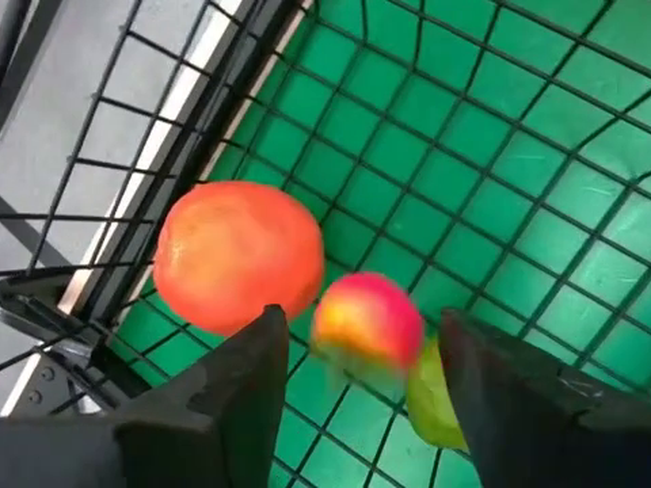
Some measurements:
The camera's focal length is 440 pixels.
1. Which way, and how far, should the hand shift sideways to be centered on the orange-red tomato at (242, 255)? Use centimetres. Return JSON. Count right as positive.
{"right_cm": -4.3}
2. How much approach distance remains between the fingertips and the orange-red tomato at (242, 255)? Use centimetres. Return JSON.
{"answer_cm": 6.5}
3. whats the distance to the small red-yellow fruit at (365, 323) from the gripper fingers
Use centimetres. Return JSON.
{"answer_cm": 0.4}
